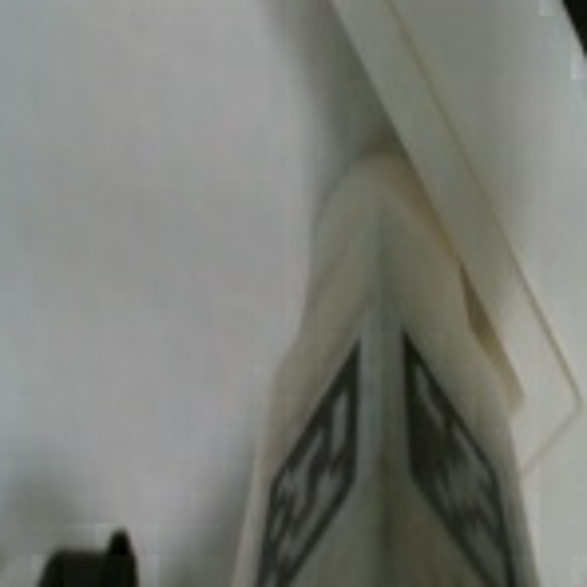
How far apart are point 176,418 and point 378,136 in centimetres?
6.3

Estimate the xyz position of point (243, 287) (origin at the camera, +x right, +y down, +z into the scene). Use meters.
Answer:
(-0.011, -0.001, 0.145)

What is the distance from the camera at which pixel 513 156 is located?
10.5cm

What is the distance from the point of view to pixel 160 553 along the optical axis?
16.6 centimetres

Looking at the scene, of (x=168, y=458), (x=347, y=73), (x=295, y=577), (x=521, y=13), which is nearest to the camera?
(x=295, y=577)

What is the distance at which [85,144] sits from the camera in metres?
0.14

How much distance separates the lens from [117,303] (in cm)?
15.0

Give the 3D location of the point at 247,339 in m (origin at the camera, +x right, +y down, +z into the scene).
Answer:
(-0.011, 0.006, 0.148)

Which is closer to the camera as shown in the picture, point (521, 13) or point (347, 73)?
point (521, 13)

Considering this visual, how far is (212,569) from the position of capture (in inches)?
6.51

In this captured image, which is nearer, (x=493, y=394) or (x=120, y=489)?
(x=493, y=394)

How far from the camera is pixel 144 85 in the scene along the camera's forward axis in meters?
0.14

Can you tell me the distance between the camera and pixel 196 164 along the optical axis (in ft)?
0.46

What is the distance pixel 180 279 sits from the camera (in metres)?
0.15

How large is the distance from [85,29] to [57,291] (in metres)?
0.04

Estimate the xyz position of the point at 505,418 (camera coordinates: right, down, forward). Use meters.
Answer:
(0.037, 0.012, 0.107)

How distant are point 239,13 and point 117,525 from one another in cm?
8.1

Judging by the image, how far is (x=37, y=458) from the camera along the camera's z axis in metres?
0.16

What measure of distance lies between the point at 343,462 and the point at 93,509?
0.10 m

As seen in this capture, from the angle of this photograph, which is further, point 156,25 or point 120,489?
point 120,489

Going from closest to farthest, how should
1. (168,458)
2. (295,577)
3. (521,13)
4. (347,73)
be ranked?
1. (295,577)
2. (521,13)
3. (347,73)
4. (168,458)

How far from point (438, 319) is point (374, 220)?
0.046 feet
